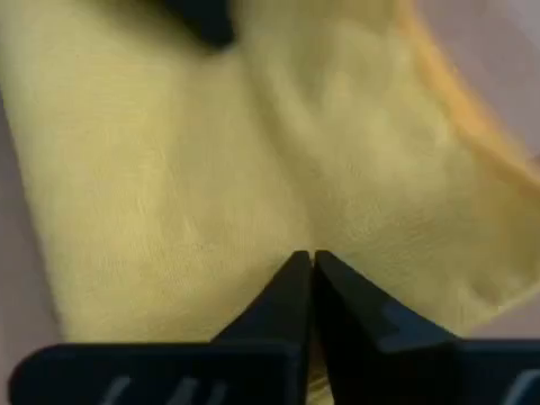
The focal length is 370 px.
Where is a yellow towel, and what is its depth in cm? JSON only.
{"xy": [309, 140], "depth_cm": 12.0}
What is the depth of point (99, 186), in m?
0.122
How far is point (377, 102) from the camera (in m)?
0.121
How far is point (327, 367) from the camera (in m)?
0.091
